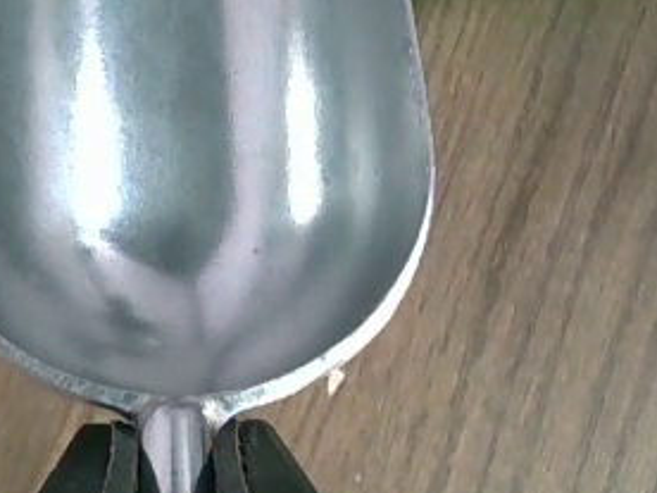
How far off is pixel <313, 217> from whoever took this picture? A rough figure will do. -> 10 cm
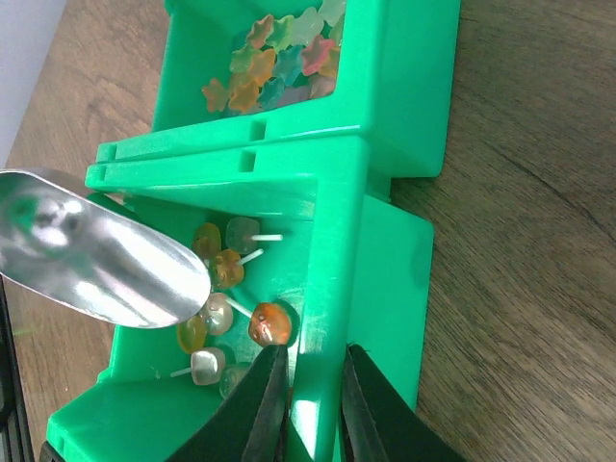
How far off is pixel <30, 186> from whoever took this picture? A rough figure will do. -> 17 cm
